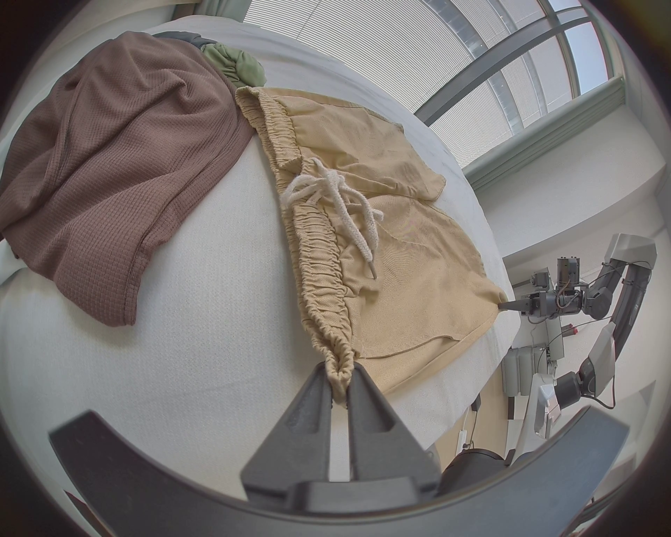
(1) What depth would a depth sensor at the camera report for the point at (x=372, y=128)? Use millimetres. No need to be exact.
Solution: 295 mm
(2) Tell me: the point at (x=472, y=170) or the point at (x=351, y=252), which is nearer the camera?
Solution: the point at (x=351, y=252)
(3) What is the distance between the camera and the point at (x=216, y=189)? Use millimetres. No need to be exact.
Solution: 126 mm
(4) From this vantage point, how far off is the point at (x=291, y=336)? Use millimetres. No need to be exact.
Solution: 123 mm
